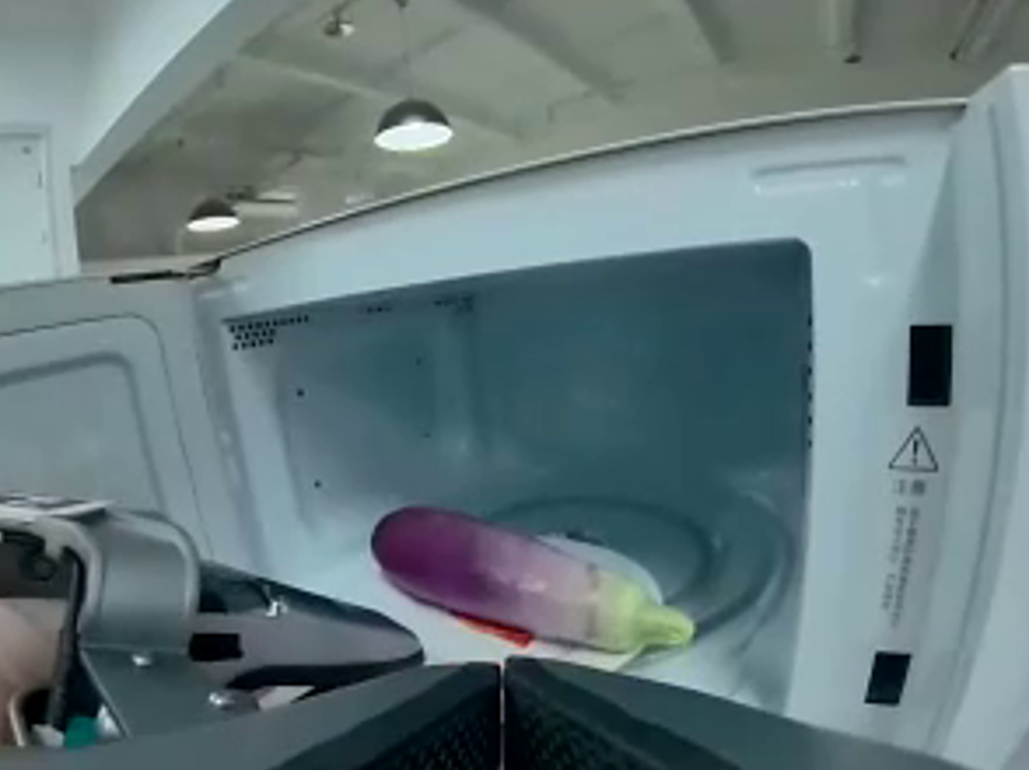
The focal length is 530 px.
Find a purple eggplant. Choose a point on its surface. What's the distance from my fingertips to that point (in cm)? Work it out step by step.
Where the fingertips would meet: pixel (474, 651), depth ≈ 10.7 cm
Purple eggplant: pixel (505, 568), depth ≈ 23.0 cm
Ahead = object depth − fingertip depth = 23.0 − 10.7 = 12.3 cm
Right of the fingertips ≈ 0.6 cm
Down from the fingertips ≈ 2.1 cm
Straight-line distance = √(ahead² + right² + down²) = √(12.3² + 0.6² + 2.1²) = 12.5 cm
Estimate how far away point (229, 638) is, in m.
0.138
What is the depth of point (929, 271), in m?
0.115
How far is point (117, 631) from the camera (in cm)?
10.2
